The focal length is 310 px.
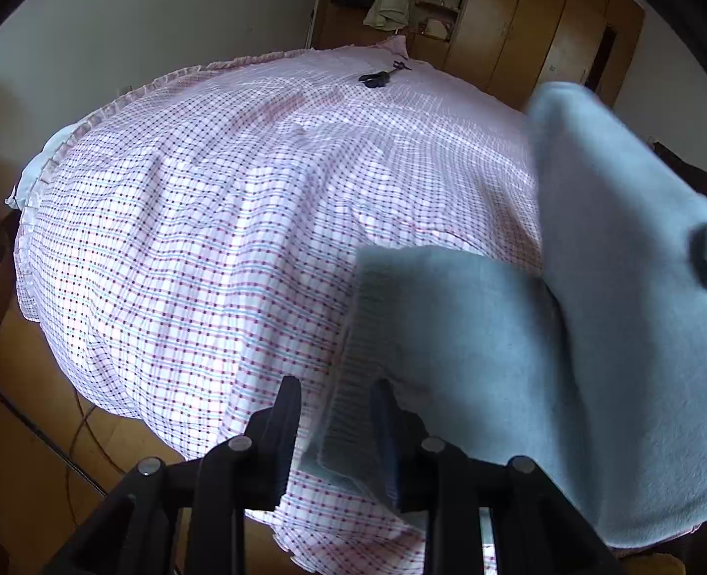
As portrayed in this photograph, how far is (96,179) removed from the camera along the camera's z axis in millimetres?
167

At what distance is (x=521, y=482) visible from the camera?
5.8cm

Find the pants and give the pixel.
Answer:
(608, 317)

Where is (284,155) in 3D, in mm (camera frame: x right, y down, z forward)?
(-51, -101, 212)

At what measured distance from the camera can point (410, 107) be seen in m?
0.405

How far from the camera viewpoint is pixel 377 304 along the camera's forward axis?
0.162 metres

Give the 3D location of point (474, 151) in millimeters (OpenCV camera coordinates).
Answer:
(169, -190, 368)

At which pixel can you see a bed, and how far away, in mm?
(187, 248), 169 mm

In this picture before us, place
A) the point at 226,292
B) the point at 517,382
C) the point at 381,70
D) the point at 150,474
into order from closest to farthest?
the point at 150,474, the point at 517,382, the point at 226,292, the point at 381,70

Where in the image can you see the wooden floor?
(48,416)

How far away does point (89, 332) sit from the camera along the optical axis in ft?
0.484

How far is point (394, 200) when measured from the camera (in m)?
0.233

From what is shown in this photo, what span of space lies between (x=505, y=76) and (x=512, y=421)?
3.003 metres

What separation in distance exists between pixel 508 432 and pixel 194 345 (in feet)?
0.605

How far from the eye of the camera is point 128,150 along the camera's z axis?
0.188 metres

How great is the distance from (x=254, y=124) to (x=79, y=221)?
0.182 m

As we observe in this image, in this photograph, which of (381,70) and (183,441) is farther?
(381,70)

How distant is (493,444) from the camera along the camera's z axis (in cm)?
12.6

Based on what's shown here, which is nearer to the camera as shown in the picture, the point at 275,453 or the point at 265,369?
the point at 275,453

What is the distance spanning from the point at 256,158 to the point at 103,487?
69.1 cm
